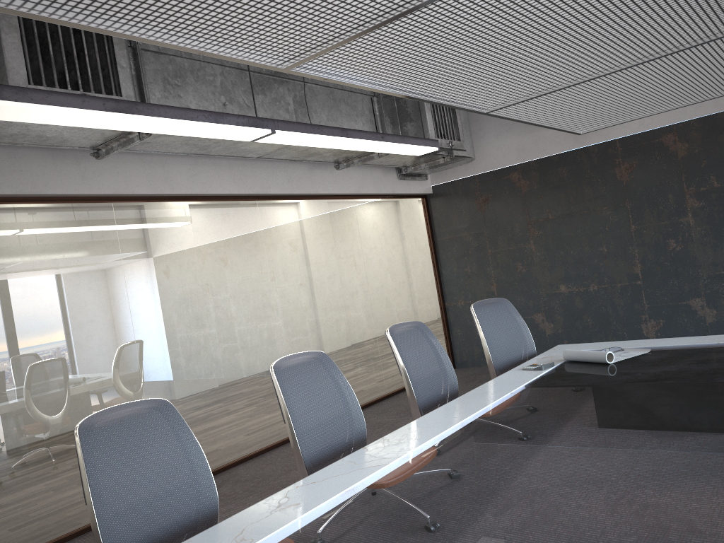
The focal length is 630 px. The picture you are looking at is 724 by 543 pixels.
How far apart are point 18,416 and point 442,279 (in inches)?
224

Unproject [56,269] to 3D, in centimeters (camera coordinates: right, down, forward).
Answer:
(-223, -2, 459)

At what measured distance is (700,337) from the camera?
3981 millimetres

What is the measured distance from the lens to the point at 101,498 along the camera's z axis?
2.12 meters

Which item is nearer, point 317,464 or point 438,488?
point 438,488

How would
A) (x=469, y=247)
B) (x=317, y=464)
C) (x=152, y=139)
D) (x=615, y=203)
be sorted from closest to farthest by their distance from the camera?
(x=317, y=464), (x=152, y=139), (x=615, y=203), (x=469, y=247)

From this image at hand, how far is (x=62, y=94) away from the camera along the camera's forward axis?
2838 mm

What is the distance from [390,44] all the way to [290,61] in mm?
369

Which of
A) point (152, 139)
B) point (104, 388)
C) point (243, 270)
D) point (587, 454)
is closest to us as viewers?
point (587, 454)

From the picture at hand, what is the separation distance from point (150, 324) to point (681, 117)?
5.75 m

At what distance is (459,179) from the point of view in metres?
8.37

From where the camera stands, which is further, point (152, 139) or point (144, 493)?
point (152, 139)

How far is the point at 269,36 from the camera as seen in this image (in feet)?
6.67

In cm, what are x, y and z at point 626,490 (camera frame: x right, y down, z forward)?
(78, 64, 185)

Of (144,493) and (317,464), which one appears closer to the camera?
(144,493)

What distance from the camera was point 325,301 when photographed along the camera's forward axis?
682 cm

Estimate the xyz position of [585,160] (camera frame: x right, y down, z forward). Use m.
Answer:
(2.61, -1.30, 7.34)

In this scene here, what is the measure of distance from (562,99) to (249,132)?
6.07ft

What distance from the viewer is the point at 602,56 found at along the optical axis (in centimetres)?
291

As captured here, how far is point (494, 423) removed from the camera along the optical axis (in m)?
2.81

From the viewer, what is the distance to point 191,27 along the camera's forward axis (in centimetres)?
187

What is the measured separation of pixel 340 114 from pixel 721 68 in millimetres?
3123

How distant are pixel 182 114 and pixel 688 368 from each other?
2.96 meters
